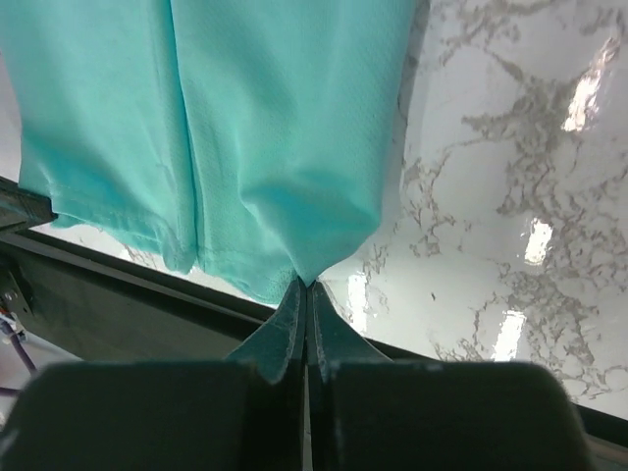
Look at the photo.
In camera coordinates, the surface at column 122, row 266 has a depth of 28 centimetres.
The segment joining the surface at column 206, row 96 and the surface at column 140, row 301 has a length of 18 centimetres.
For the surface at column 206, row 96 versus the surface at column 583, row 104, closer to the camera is the surface at column 583, row 104.
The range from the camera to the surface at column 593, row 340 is 14 centimetres.
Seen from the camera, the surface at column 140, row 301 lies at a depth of 28 centimetres.
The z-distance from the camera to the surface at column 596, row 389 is 15 centimetres.
